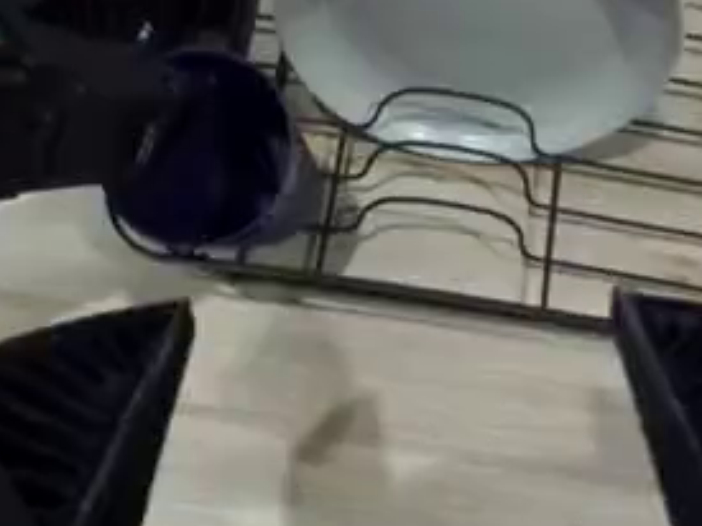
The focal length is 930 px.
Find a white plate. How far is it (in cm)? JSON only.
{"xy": [483, 29], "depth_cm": 41.9}
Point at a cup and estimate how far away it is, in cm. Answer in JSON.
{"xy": [210, 157], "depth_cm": 36.7}
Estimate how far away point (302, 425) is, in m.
0.44
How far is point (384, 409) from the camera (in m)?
0.45
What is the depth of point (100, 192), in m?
0.47
